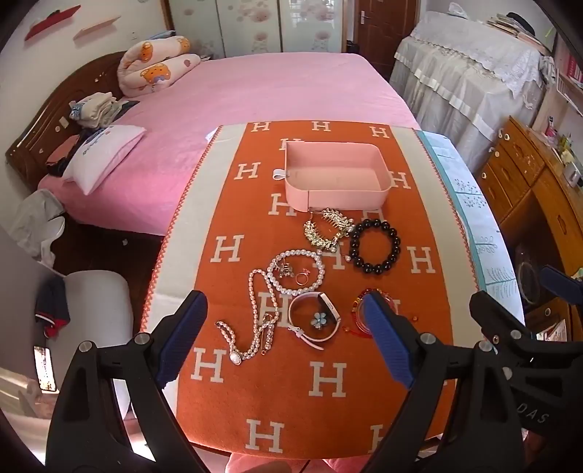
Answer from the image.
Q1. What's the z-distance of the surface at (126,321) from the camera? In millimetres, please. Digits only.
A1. 457

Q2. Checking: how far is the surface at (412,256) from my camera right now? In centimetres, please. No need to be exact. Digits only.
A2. 30

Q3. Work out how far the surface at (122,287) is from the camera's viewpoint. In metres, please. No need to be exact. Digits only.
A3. 0.51

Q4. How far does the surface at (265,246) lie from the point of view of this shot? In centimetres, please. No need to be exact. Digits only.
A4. 33

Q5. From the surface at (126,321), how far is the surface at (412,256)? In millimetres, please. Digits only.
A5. 676

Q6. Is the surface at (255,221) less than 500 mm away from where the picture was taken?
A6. yep

